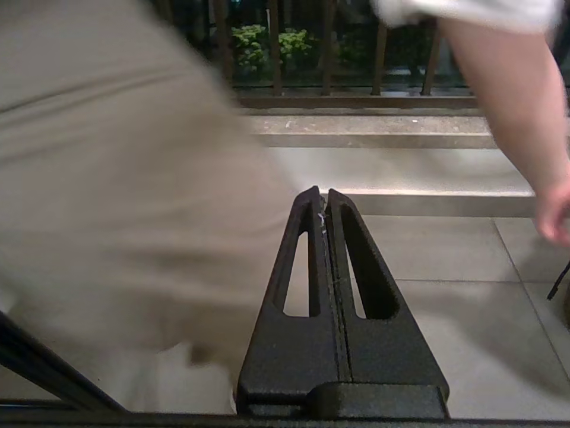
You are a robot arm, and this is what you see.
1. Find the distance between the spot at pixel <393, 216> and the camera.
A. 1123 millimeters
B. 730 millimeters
A. 1123 millimeters
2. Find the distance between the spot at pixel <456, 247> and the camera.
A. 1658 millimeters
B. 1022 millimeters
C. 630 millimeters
B. 1022 millimeters
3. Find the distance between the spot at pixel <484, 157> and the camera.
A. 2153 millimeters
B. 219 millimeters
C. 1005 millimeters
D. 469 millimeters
C. 1005 millimeters
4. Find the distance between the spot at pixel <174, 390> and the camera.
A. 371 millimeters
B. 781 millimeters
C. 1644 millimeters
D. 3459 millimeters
B. 781 millimeters
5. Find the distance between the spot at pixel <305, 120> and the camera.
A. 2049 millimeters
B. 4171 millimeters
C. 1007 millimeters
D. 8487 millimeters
C. 1007 millimeters
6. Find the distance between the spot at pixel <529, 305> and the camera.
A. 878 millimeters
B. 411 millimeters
A. 878 millimeters
